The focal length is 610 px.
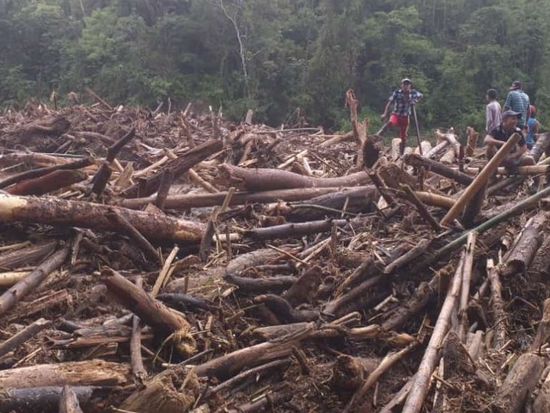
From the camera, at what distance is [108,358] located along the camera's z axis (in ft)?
11.6

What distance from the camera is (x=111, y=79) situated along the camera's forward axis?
98.4 feet

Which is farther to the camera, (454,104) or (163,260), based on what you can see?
(454,104)

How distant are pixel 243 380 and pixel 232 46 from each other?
1095 inches

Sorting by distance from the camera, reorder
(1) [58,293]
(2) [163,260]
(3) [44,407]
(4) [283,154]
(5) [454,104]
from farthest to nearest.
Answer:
1. (5) [454,104]
2. (4) [283,154]
3. (2) [163,260]
4. (1) [58,293]
5. (3) [44,407]

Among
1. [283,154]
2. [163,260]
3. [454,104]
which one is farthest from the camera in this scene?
[454,104]

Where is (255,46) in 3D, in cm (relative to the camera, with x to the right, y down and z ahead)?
(-93, -763, 2927)

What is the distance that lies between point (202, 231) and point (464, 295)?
2294 millimetres

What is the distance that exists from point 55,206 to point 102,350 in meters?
1.54

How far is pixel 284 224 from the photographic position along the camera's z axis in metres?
5.72

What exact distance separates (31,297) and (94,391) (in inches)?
53.0

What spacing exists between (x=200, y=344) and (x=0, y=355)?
3.87ft

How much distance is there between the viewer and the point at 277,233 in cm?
559

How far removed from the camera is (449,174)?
243 inches

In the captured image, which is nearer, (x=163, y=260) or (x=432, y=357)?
(x=432, y=357)

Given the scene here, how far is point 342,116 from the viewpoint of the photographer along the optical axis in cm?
2781

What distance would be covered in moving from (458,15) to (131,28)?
16.8 metres

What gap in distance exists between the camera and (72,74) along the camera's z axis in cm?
3144

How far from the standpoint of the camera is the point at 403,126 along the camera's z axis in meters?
10.8

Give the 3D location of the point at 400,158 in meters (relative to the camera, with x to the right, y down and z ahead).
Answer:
(1.57, -0.60, 7.76)

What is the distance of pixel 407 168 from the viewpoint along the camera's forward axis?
739cm

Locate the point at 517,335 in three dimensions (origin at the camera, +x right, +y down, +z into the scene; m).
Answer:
(1.63, 0.87, 4.22)

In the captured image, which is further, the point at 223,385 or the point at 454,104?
the point at 454,104
